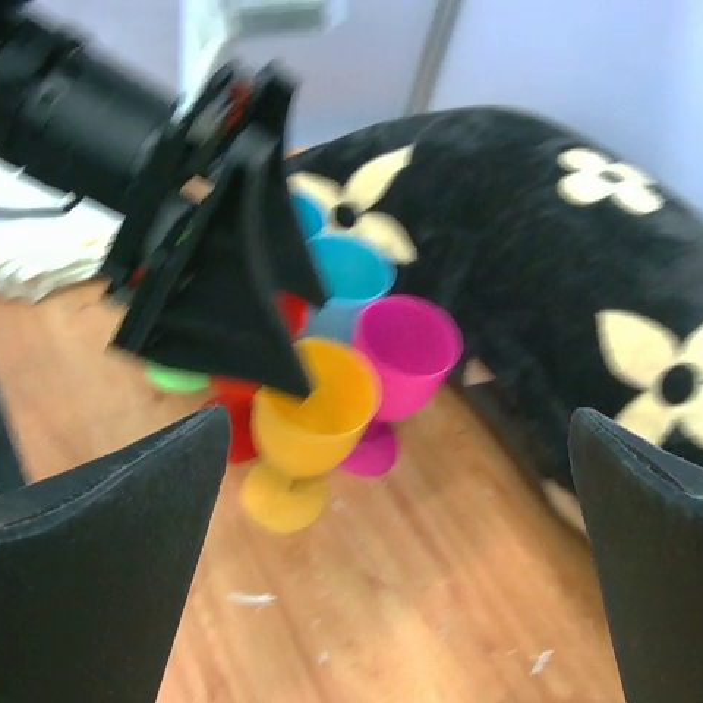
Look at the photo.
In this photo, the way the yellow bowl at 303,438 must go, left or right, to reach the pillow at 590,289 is right.
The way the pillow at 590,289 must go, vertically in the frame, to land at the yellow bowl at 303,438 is down.
